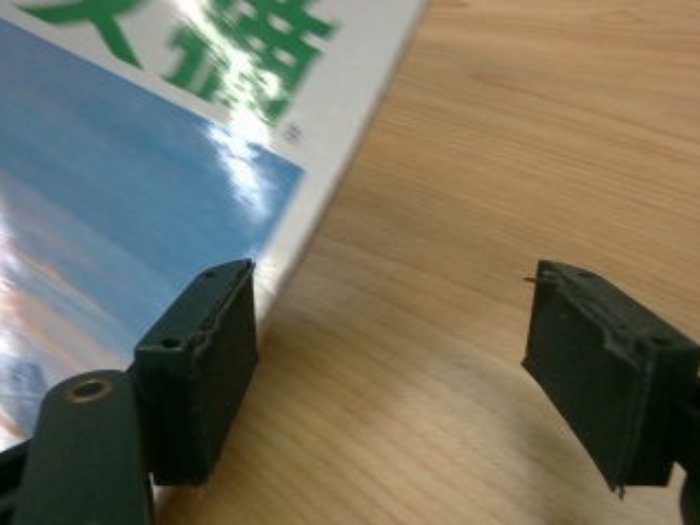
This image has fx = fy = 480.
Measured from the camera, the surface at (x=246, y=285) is 0.09 m away.
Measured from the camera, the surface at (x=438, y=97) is 0.21 m away.
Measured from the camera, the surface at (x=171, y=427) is 0.07 m away.
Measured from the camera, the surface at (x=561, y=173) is 0.17 m away.
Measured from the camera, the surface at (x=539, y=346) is 0.09 m away.
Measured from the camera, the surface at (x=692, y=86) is 0.17 m away.
